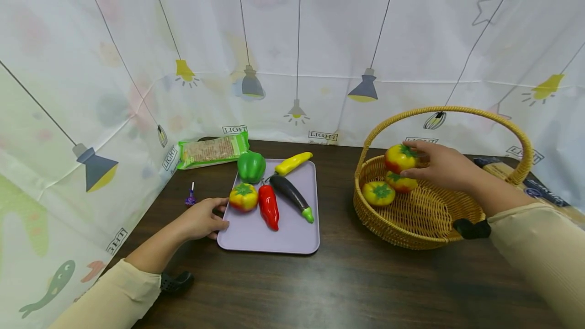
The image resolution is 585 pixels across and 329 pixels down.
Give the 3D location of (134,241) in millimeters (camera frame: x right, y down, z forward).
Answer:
(-336, 187, 502)

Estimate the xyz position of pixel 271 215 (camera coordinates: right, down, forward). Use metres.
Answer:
(-0.031, 0.124, 0.501)

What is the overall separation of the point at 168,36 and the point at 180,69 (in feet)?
0.289

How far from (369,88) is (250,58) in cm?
30.8

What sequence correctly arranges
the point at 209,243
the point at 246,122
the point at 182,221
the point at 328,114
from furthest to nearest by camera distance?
1. the point at 246,122
2. the point at 328,114
3. the point at 209,243
4. the point at 182,221

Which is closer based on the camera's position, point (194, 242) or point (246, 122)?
point (194, 242)

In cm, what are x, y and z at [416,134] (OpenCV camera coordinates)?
(39.1, -10.1, 66.8)

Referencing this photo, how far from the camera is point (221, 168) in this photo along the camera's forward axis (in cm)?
66.9

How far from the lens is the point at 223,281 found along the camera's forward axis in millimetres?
424

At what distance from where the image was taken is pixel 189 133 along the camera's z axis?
761 millimetres

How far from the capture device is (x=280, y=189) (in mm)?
561

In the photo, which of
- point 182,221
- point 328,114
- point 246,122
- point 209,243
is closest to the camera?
point 182,221

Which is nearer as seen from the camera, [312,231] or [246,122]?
[312,231]

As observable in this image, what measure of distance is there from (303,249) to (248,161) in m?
0.272

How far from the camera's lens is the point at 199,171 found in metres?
0.664

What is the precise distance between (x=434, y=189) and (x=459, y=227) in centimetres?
22.6

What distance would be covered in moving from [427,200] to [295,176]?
0.328 m

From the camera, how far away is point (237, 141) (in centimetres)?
72.3

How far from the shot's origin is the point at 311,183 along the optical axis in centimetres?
59.0

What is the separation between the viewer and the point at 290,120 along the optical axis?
0.694 meters

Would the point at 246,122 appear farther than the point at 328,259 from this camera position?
Yes

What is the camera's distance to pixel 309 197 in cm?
54.6

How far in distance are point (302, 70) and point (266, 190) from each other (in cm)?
34.2
